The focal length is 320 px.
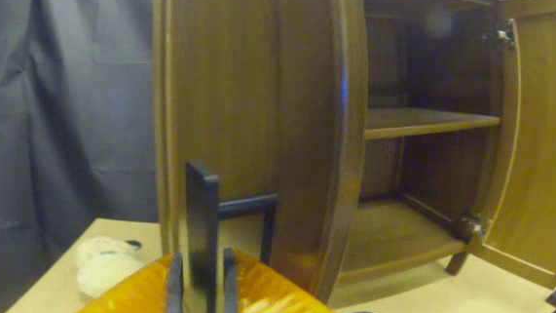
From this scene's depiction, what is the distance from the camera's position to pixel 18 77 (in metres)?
0.77

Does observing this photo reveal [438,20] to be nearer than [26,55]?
Yes

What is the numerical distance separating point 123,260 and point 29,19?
1.07 metres

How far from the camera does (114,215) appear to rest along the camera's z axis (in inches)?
40.27

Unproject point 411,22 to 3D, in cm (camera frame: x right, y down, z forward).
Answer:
(37.9, -36.4, 70.9)

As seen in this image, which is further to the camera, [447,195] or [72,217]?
[72,217]

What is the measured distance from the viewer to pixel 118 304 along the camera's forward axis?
8.9 centimetres

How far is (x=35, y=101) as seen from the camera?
2.826 feet

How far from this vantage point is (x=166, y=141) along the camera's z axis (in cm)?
36.8

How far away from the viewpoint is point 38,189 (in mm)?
910

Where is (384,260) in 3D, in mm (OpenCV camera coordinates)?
(218, 237, 564)

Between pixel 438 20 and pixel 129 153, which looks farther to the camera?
pixel 129 153

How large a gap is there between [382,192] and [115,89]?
962 mm

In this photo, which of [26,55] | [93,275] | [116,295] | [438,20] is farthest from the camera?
[26,55]

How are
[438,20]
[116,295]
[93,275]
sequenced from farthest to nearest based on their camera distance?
[438,20] > [93,275] > [116,295]

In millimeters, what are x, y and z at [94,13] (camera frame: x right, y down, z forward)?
(-679, -606, 910)

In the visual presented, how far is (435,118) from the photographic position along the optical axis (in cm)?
51.0

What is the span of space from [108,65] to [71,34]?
21.8 centimetres

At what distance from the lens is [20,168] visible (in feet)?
2.62

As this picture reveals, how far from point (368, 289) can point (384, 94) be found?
0.54 m

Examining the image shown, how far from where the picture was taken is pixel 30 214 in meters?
0.83

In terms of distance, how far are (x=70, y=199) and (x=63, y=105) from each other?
15.89 inches

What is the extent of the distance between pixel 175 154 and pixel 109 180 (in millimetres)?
805
